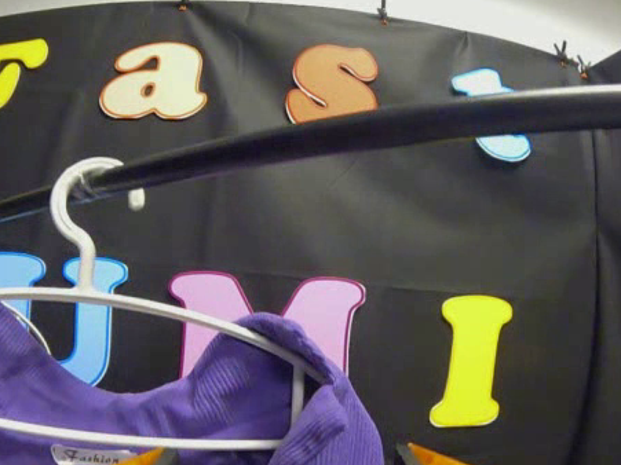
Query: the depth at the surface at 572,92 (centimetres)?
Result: 14 cm
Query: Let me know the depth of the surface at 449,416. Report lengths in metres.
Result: 0.74 m
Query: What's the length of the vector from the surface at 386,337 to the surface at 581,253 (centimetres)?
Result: 52 cm
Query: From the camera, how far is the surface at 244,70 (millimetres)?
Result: 909 mm
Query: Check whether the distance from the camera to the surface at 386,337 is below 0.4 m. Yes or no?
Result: No
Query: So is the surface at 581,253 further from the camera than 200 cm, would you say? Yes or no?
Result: No
